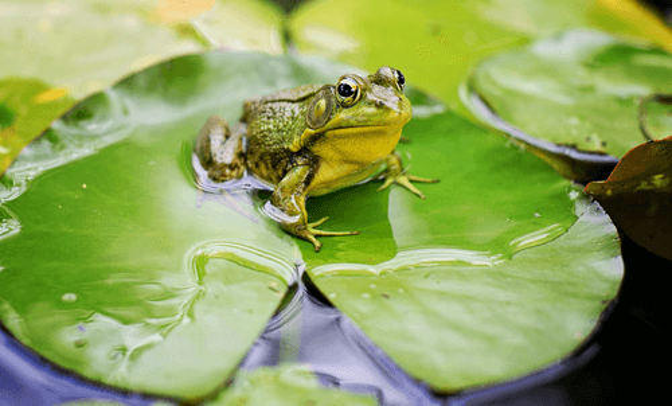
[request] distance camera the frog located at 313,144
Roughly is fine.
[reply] around 6 in
